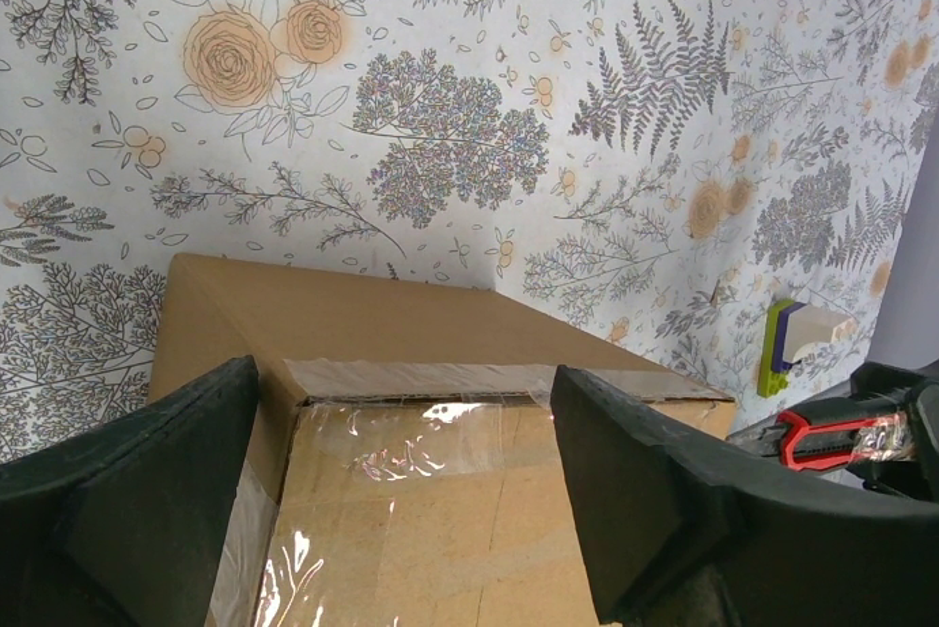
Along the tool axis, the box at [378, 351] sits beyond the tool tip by 2.6 centimeters.
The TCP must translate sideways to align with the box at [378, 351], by 1.0 centimeters to the left.
